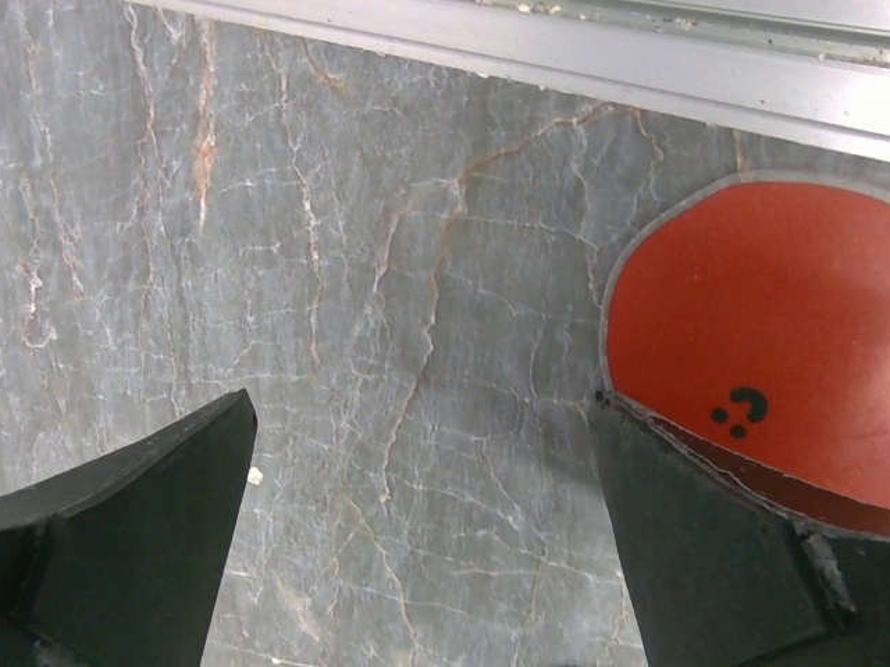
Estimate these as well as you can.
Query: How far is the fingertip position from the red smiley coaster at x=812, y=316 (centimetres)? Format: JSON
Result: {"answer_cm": 9}
